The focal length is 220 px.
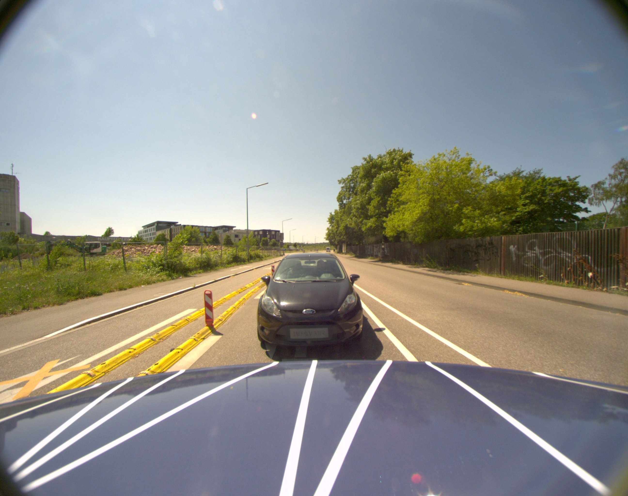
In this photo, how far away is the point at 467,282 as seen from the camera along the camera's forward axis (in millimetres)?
10358

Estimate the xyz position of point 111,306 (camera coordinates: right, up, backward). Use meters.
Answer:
(-6.10, -1.69, -6.60)

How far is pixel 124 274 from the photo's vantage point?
1177cm

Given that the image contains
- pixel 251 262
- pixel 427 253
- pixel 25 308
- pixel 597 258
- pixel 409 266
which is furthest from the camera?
pixel 251 262

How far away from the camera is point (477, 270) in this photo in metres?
12.5

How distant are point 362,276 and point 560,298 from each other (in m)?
7.88

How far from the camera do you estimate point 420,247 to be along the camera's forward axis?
18159 millimetres

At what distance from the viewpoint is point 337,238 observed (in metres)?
50.6

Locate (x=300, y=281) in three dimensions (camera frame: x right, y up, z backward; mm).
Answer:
(-362, -737, -5245)

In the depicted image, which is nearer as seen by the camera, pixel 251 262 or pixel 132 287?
pixel 132 287

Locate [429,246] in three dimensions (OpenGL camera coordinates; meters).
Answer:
(8.78, 0.29, -16.99)

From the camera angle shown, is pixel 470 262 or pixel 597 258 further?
pixel 470 262

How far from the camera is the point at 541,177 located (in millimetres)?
45164

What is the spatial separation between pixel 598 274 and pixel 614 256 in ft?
2.26

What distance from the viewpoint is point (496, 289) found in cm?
860

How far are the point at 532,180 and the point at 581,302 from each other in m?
60.7

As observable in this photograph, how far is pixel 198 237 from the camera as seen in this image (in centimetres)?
6671

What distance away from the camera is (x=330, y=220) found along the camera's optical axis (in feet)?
206

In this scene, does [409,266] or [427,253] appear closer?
[427,253]

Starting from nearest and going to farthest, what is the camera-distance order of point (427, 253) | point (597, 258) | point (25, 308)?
point (25, 308) < point (597, 258) < point (427, 253)

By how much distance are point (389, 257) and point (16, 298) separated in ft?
79.9

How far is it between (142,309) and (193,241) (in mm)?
63978

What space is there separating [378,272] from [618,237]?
1041 cm
